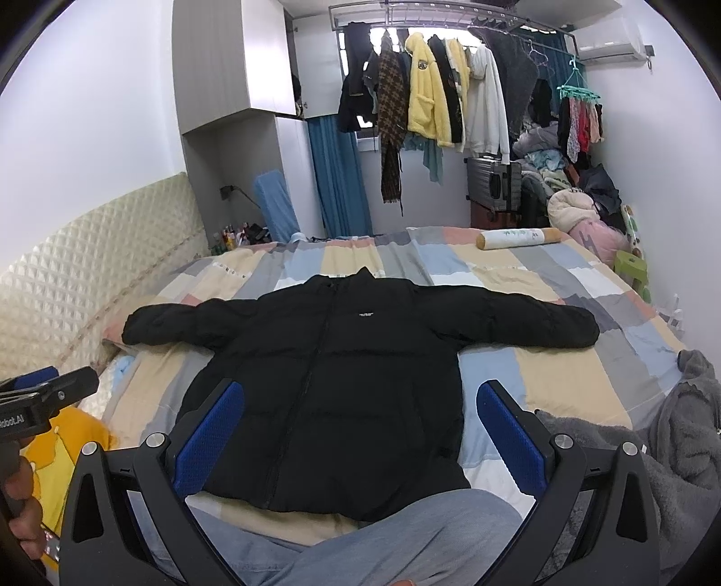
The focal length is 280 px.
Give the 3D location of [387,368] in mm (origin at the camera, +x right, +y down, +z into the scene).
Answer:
(56, 128, 515)

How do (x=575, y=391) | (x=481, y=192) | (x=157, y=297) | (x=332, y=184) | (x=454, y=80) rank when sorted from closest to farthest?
(x=575, y=391), (x=157, y=297), (x=454, y=80), (x=481, y=192), (x=332, y=184)

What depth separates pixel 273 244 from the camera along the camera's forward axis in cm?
132.7

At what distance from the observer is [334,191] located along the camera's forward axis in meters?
2.243

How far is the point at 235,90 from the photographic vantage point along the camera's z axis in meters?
0.964

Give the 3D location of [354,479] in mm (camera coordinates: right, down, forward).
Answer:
(-5, 238, 313)

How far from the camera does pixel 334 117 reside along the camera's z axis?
1.919 meters

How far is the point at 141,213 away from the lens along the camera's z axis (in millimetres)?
876

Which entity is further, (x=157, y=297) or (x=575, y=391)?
(x=157, y=297)

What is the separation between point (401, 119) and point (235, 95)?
856 mm

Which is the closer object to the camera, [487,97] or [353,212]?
[487,97]

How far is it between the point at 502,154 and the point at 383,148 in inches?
27.51

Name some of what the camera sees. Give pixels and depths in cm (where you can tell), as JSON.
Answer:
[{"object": "cream roll", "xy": [517, 238], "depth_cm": 94.8}, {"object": "grey fleece blanket", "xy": [666, 446]}, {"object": "rack", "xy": [450, 17]}]

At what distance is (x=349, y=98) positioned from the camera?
153.2 cm

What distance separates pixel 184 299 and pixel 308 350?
55.6cm

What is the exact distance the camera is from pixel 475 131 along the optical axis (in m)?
1.360

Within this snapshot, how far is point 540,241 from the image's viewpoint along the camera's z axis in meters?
0.947

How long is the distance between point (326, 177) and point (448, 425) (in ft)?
7.290
